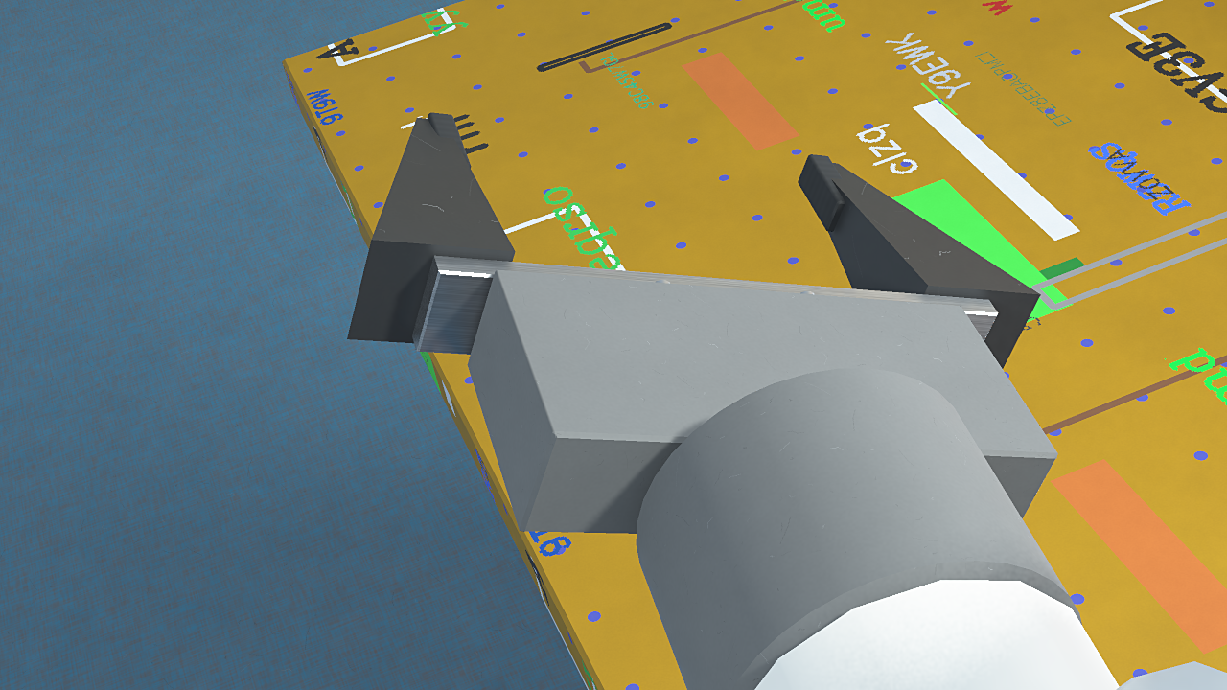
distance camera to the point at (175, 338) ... 236 centimetres
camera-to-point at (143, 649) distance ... 193 centimetres
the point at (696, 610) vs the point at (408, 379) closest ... The point at (696, 610)
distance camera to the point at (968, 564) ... 29 centimetres
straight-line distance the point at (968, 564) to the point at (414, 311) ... 13 centimetres
